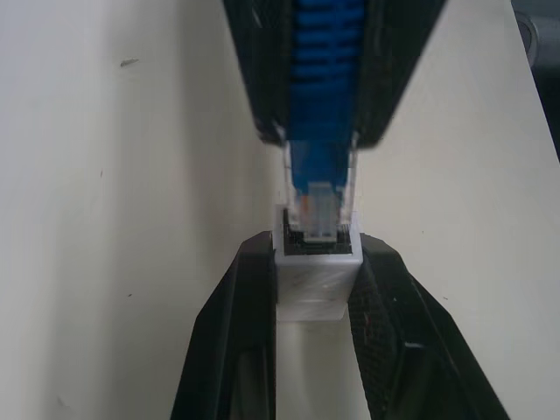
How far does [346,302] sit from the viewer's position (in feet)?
0.30

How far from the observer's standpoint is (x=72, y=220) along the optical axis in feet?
0.39

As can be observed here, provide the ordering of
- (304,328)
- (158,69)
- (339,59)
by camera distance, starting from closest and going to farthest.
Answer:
(339,59) < (304,328) < (158,69)

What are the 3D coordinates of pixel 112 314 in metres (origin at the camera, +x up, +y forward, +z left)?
(-0.033, 0.110, 0.054)

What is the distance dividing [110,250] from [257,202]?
0.173 ft

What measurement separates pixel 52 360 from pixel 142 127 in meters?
0.09

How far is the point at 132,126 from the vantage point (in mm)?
133

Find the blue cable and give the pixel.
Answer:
(320,166)

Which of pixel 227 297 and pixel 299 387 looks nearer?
pixel 227 297

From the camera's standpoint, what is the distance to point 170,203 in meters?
0.12

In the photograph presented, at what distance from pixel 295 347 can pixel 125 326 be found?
5.4cm

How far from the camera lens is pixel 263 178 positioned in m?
0.13

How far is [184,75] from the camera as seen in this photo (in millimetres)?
143

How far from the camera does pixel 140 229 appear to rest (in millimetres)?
119

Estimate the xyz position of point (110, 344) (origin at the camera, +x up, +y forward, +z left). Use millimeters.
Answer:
(-42, 108, 53)

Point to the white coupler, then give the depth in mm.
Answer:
[317,278], 80 mm

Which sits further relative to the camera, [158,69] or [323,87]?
[158,69]

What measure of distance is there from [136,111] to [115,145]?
0.02 metres

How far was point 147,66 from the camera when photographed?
5.65 inches
